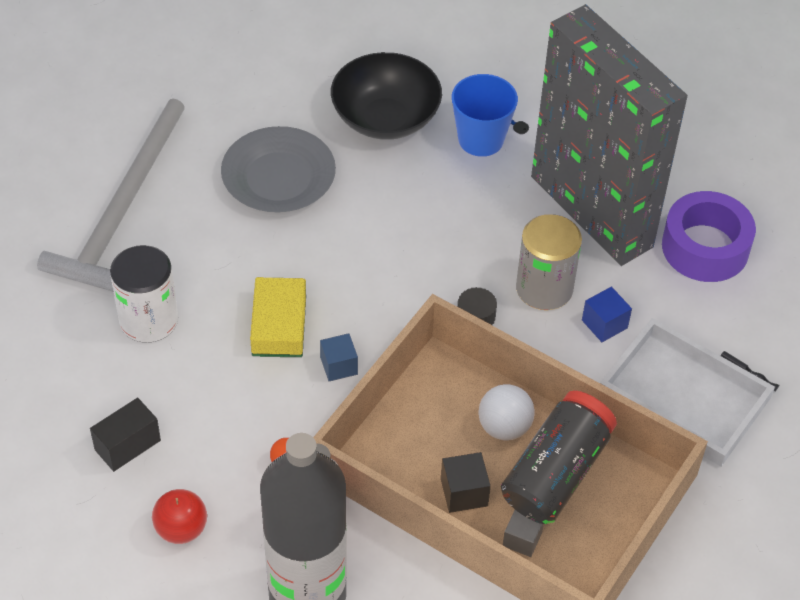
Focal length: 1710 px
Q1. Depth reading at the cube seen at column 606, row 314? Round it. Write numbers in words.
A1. Two hundred thirteen centimetres

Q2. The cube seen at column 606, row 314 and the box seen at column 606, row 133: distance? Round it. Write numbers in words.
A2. Twenty-two centimetres

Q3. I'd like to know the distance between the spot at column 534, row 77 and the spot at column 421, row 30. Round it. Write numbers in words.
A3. Eighteen centimetres

